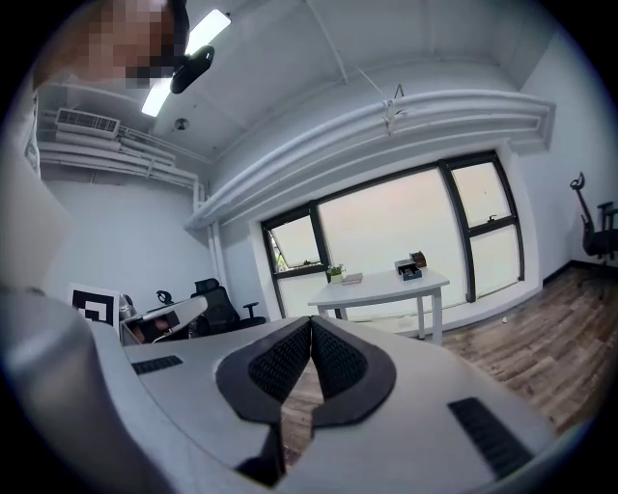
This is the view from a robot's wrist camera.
Out of the spot at pixel (414, 258) and the spot at pixel (325, 227), closest to the camera is the spot at pixel (414, 258).
In camera coordinates, the spot at pixel (226, 240) has a depth of 2.25 m.
The distance between the lens and the spot at pixel (266, 305) is 1.93 m.
The distance between the lens and the spot at pixel (265, 276) is 2.04 m.
